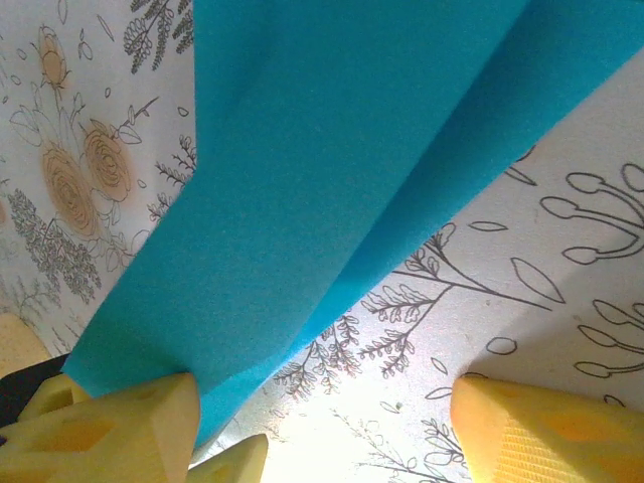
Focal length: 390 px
How far apart are the jaw tips and the paper at (332, 151)? Answer in mm.

56 mm.

